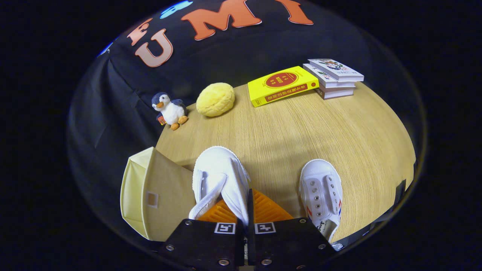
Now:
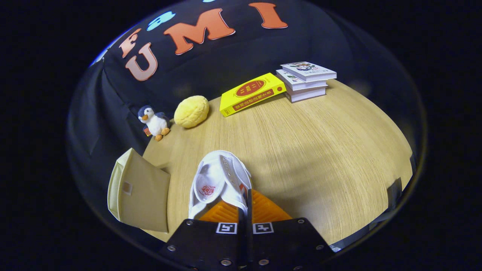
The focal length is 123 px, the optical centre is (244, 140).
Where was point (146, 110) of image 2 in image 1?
[161, 97]
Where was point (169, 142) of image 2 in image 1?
[188, 132]
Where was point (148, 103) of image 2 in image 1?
[161, 89]
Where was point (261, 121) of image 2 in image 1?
[297, 115]
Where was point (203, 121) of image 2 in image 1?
[230, 110]
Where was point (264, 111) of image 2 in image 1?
[298, 106]
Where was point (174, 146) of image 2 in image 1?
[196, 136]
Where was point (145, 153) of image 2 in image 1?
[159, 144]
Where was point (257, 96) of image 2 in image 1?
[291, 90]
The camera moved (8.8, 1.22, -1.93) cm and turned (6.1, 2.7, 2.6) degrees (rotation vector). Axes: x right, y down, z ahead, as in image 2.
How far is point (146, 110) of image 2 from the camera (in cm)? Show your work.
Same point in image 1: (161, 97)
Lens distortion: too large to triangulate
Estimated depth ≈ 46.6 cm
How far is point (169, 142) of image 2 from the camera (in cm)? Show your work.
Same point in image 1: (188, 132)
Lens distortion: too large to triangulate
Estimated depth ≈ 49.6 cm
